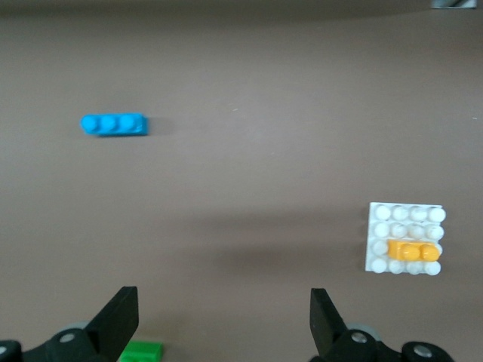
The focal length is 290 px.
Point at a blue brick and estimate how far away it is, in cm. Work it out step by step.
Location: (121, 124)
Opposite edges: (113, 114), (113, 136)
Apparent span = 136 - 114 = 22 px
Physical span: about 3.9 cm
Depth = focal length * physical span / apparent span = 290 * 3.9 / 22 = 51.4 cm
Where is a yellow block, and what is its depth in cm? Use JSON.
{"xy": [404, 250], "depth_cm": 48.3}
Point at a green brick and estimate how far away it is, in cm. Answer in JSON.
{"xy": [138, 351], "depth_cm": 52.9}
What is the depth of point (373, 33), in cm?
50.5
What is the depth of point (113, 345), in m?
0.124
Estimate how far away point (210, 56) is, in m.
0.513
